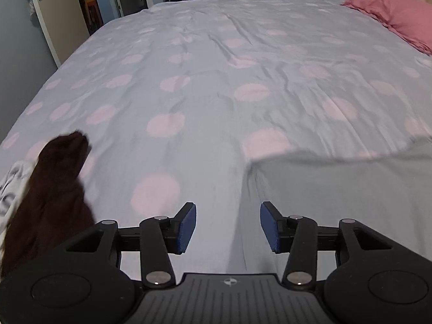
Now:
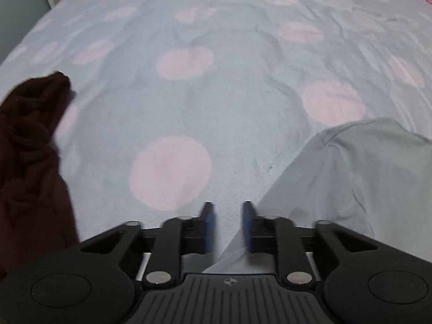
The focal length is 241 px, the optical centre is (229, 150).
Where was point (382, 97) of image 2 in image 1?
[308, 135]
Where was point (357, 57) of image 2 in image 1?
[294, 106]
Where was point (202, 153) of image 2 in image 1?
[175, 184]
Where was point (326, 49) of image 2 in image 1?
[269, 103]
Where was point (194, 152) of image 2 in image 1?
[170, 184]
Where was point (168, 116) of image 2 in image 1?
[154, 162]
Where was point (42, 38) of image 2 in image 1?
[55, 97]
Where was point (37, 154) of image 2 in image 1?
[68, 186]
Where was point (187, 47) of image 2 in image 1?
[167, 112]
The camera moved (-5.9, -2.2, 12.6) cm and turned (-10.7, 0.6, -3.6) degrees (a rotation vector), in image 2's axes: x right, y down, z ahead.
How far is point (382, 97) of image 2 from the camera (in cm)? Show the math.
Same point in image 1: (308, 135)
Lens distortion: too large to triangulate
Estimated depth ≈ 25.1 cm
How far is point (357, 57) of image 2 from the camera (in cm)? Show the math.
Same point in image 1: (294, 106)
Lens distortion: too large to triangulate
Estimated depth ≈ 29.7 cm
